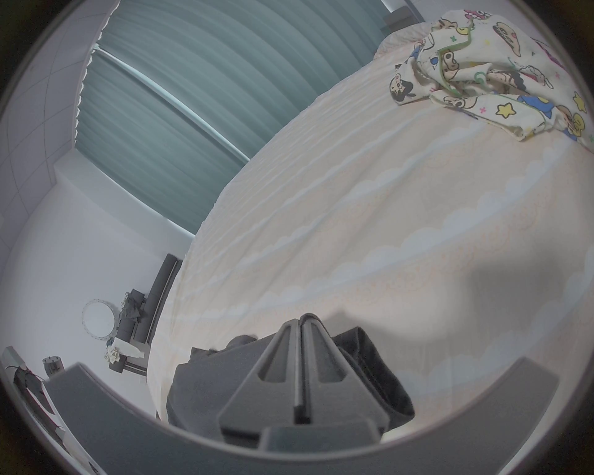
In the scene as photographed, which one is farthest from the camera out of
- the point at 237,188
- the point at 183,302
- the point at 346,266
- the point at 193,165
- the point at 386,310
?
the point at 193,165

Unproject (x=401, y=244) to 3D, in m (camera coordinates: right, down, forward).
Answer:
(0.070, 0.005, 0.096)

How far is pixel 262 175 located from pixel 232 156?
1.181 m

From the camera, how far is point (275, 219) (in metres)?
0.246

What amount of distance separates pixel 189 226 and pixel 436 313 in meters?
2.641

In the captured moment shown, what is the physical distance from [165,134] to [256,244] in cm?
181.6

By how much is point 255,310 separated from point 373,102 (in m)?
0.412

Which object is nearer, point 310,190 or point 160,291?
point 310,190

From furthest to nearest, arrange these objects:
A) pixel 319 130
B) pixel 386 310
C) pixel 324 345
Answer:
pixel 319 130 → pixel 386 310 → pixel 324 345

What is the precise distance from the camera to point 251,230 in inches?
11.41

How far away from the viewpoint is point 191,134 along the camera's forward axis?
1167mm

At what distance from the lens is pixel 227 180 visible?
5.198ft

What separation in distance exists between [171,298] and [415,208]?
0.828 meters

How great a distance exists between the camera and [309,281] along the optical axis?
136 mm

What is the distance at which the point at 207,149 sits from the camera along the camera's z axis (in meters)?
1.302

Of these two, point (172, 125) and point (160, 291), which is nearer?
point (172, 125)

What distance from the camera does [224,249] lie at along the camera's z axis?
0.356 meters

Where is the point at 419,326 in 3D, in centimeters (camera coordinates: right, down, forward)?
(6.5, 4.7, 6.6)

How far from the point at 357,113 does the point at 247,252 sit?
1.118ft

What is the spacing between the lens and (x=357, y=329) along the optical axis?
0.274 feet

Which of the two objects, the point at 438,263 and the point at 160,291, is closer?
the point at 438,263

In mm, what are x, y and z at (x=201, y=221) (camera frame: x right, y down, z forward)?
(-1328, -233, 2035)

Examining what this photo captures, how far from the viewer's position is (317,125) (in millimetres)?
399
